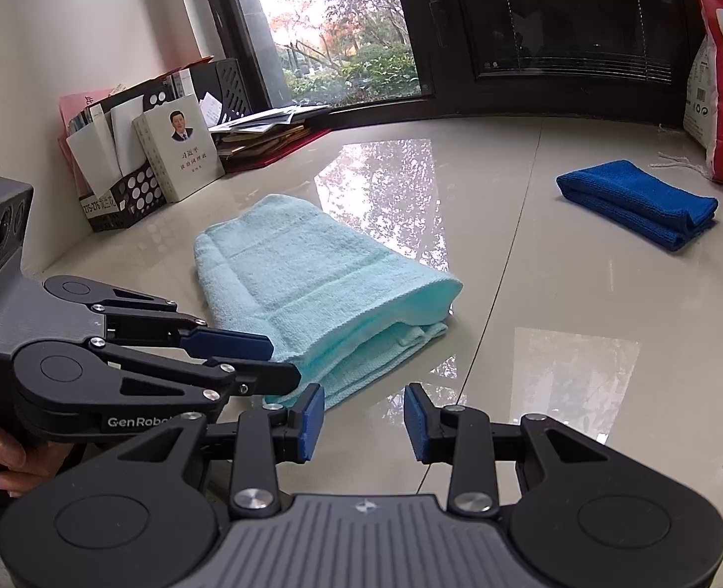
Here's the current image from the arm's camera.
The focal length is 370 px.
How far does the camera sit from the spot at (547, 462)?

0.064 m.

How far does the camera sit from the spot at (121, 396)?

0.107 m.

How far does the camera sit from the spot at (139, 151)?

0.730 m.

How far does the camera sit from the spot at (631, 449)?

0.137 m.

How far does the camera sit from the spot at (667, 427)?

0.136 m.

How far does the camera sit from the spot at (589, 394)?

0.171 m.

